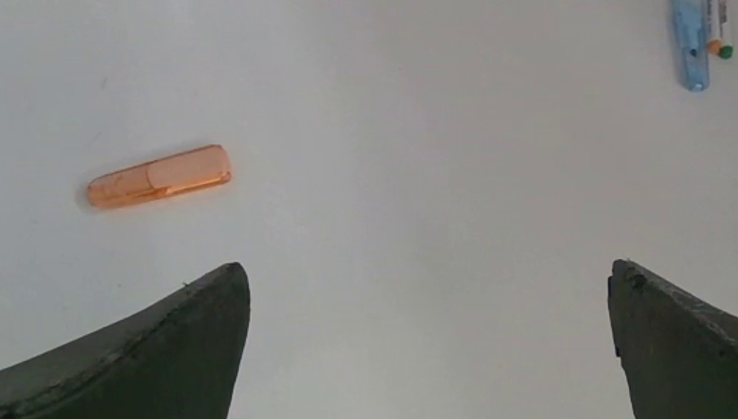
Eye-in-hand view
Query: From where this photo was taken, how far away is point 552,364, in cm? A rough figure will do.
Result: roughly 37cm
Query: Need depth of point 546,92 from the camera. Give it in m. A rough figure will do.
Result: roughly 0.47m
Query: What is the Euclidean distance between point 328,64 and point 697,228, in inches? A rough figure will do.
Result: roughly 12in
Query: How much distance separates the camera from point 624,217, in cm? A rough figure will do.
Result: roughly 42cm
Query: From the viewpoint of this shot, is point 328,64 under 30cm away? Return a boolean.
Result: false
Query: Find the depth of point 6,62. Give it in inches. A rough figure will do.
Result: roughly 17in
